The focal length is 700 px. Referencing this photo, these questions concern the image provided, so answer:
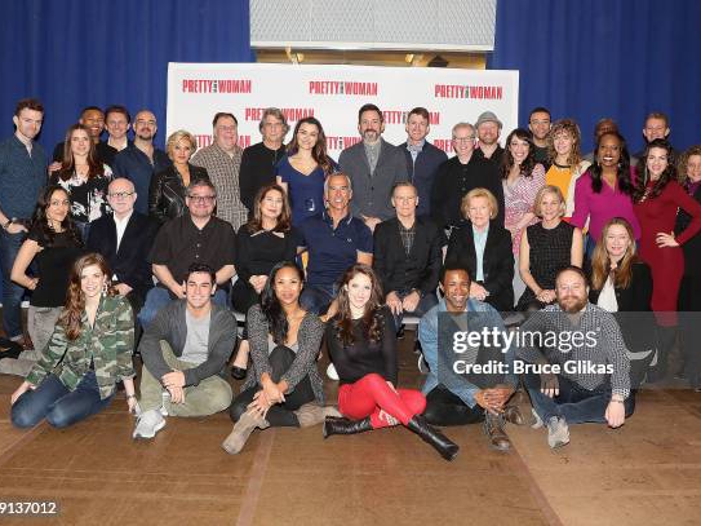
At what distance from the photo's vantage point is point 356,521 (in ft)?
9.46

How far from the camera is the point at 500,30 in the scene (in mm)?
7142

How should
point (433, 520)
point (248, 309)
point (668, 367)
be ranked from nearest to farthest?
point (433, 520) < point (248, 309) < point (668, 367)

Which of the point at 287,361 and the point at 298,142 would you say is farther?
the point at 298,142

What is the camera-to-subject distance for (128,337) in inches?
162

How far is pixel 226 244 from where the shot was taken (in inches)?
196

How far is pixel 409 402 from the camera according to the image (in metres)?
3.81

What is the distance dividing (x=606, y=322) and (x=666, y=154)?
5.11 feet

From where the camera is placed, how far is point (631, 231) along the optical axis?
15.0 ft

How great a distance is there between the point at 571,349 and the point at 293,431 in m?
1.69

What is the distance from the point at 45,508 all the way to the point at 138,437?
2.84 feet

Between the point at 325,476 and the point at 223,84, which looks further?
the point at 223,84

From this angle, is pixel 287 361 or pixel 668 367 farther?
pixel 668 367

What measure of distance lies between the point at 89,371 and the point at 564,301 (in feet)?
9.26

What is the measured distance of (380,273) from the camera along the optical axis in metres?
5.09

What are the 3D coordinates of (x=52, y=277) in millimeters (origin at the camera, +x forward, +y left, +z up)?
(4668, 1969, -94)

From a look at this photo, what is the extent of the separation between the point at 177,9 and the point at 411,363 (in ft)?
14.2

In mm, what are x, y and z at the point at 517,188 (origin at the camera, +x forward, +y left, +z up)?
(5386, -1289, 579)

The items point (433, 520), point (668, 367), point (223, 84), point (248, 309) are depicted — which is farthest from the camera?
point (223, 84)

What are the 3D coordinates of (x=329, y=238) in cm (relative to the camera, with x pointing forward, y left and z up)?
(511, 15, 18)

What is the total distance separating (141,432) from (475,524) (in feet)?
6.14

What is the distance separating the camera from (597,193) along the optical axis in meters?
5.01

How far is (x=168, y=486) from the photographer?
10.5 feet
